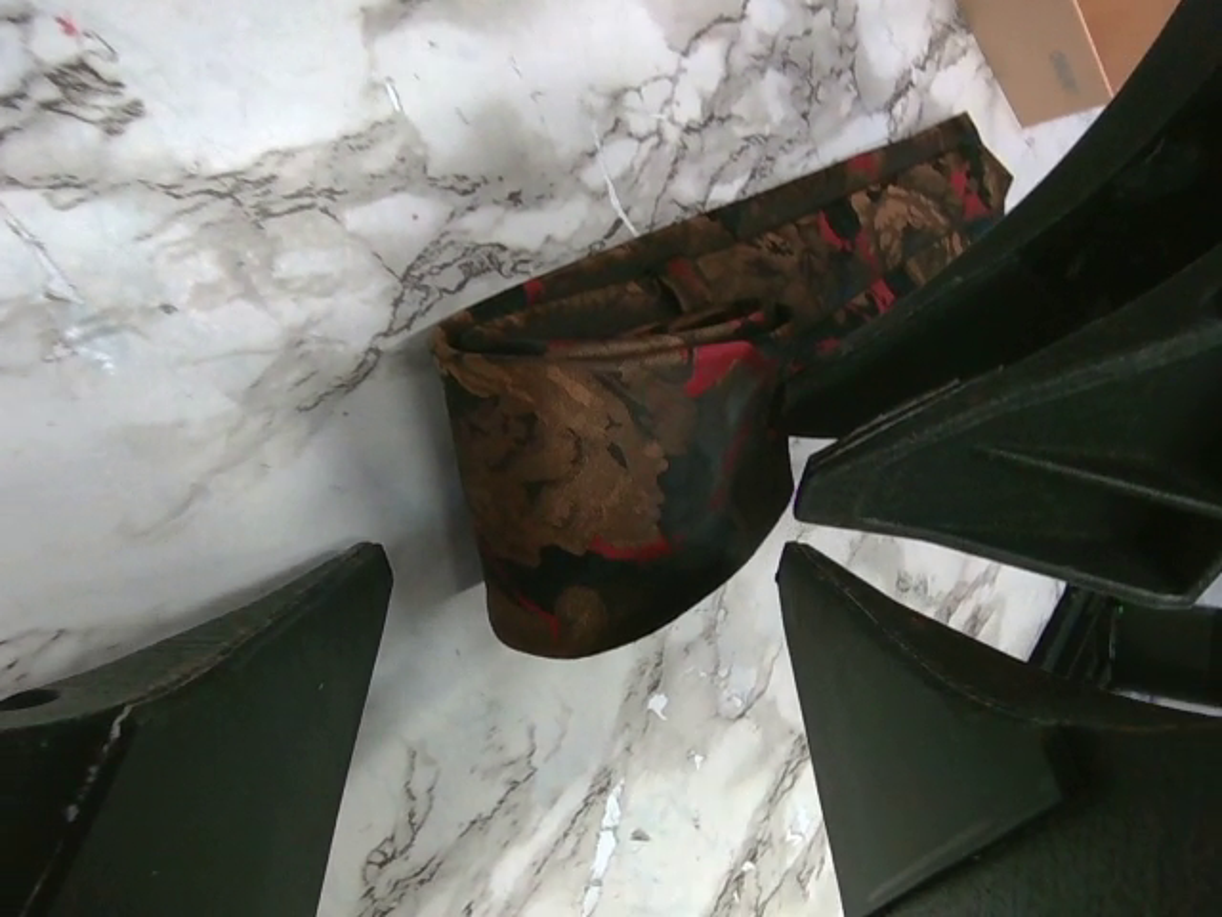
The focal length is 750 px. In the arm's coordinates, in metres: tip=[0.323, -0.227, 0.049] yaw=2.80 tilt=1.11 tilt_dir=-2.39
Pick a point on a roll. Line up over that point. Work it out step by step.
Roll: pixel (611, 480)
Where the gripper would land: (583, 562)
Offset right in the picture ≈ -0.002 m
Offset up in the picture ≈ 0.016 m
Picture right, in the arm's axes = (cos(yaw), sin(yaw)) = (cos(2.80), sin(2.80)) = (-0.942, 0.335)
Picture up, in the arm's axes = (-sin(yaw), cos(yaw)) = (-0.335, -0.942)
Move = offset right * picture right + offset up * picture up = -0.002 * (-0.942, 0.335) + 0.016 * (-0.335, -0.942) = (-0.003, -0.016) m
Goal = tip + move = (0.323, -0.227) + (-0.003, -0.016) = (0.320, -0.243) m
Length of the move = sqrt((-0.003)^2 + (-0.016)^2) = 0.016 m
Lined up already (within 0.02 m)? 0.016 < 0.02, so yes
